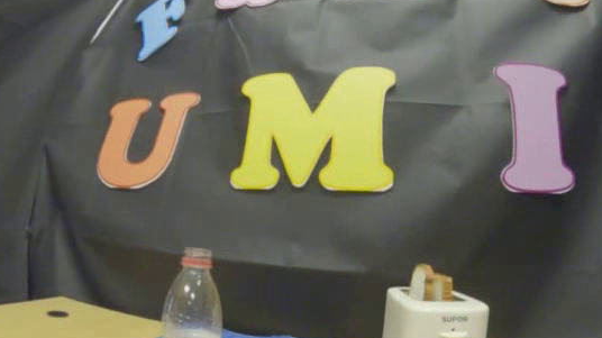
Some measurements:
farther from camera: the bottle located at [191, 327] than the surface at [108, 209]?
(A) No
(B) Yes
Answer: A
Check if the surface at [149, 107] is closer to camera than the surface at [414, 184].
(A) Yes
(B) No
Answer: B
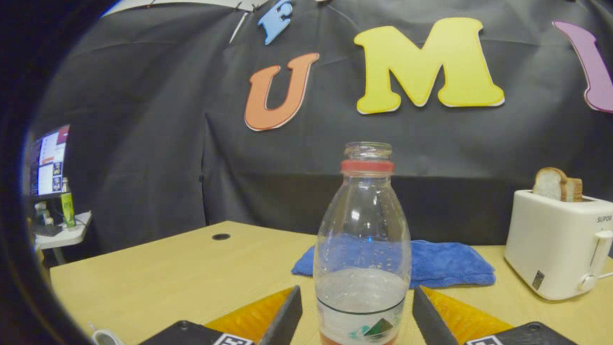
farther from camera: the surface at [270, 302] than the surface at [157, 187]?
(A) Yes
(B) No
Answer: B
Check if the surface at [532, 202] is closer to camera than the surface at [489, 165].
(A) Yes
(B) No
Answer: A
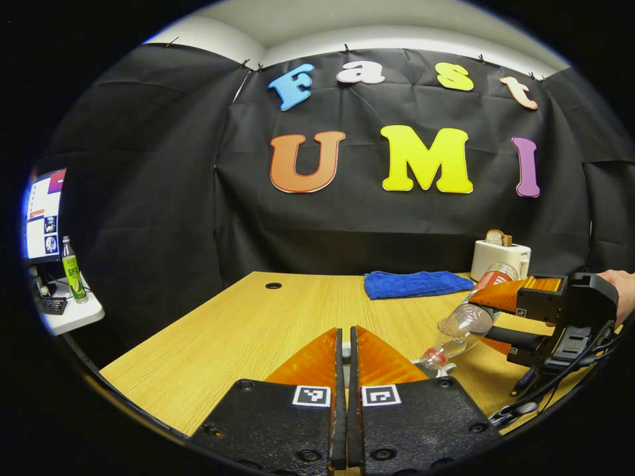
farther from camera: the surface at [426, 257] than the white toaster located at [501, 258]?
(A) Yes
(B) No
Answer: A
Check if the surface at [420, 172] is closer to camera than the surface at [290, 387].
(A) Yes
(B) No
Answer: B
